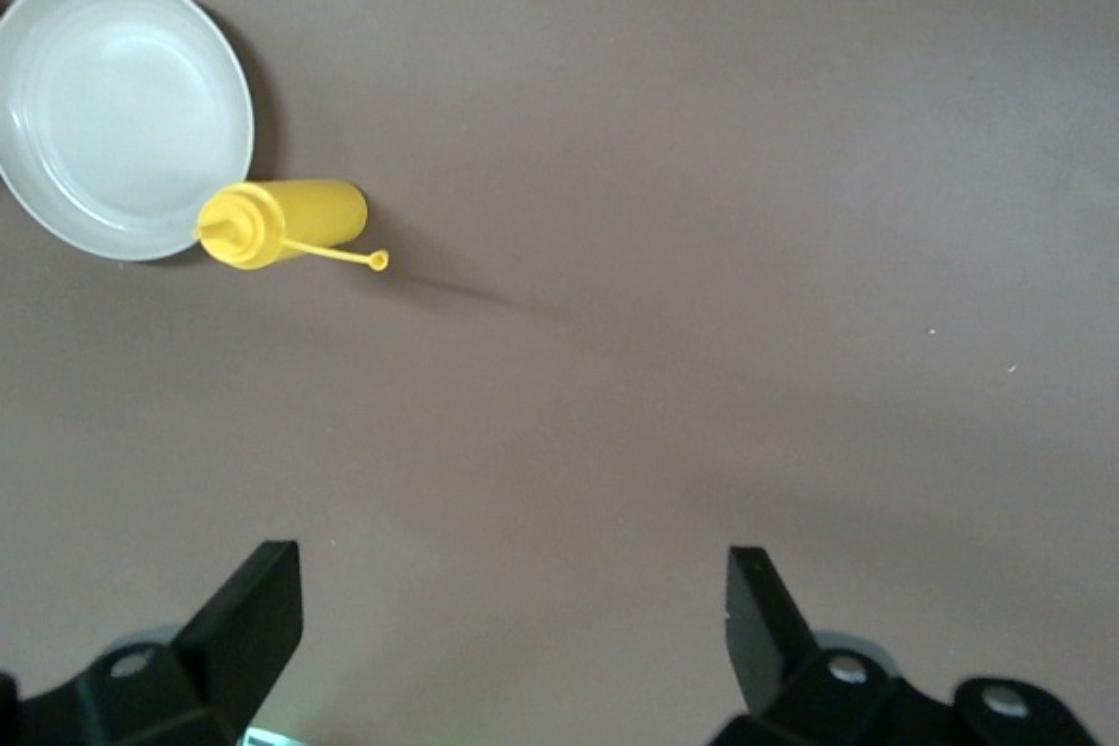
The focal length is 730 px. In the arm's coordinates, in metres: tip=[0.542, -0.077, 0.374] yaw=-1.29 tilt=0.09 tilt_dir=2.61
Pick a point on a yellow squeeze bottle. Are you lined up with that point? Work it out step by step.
Yellow squeeze bottle: at (259, 223)
Where the gripper would land: (581, 288)
Offset right in the picture ≈ -0.164 m
Offset up in the picture ≈ 0.061 m
Picture right, in the arm's axes = (cos(yaw), sin(yaw)) = (cos(-1.29), sin(-1.29)) = (0.277, -0.961)
Picture up, in the arm's axes = (-sin(yaw), cos(yaw)) = (0.961, 0.277)
Move = offset right × picture right + offset up × picture up = -0.164 × (0.277, -0.961) + 0.061 × (0.961, 0.277) = (0.013, 0.175) m
Goal = tip + move = (0.542, -0.077) + (0.013, 0.175) = (0.555, 0.098) m
Distance to move = √(0.013² + 0.175²) = 0.175 m
Lined up (within 0.02 m)? 0.175 ≥ 0.02, so no
